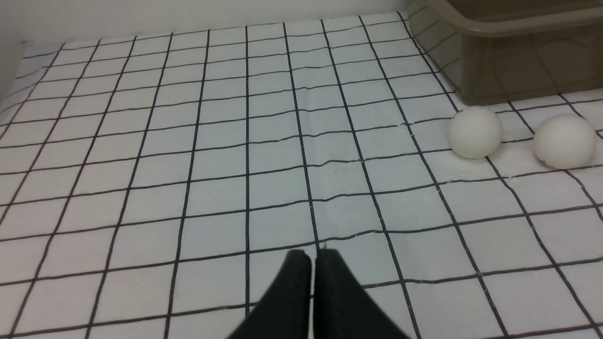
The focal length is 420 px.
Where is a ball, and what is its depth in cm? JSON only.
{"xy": [476, 124], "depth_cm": 31.5}
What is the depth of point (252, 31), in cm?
52.7
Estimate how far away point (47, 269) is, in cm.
28.7
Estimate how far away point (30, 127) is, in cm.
41.2
